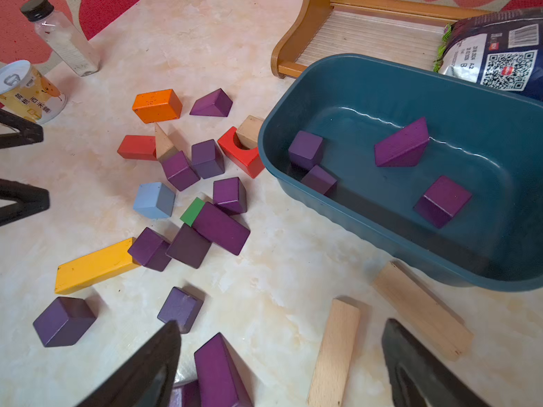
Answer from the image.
Relative to the purple cube near x=65, y=320, which way, right or left in the camera view, is the gripper's sideways misalignment?
1) right
2) left
1) right
In the picture, is moving to the purple cube near x=65, y=320 from the centre a move towards or away from the left edge?
1) towards
2) away from
1) towards
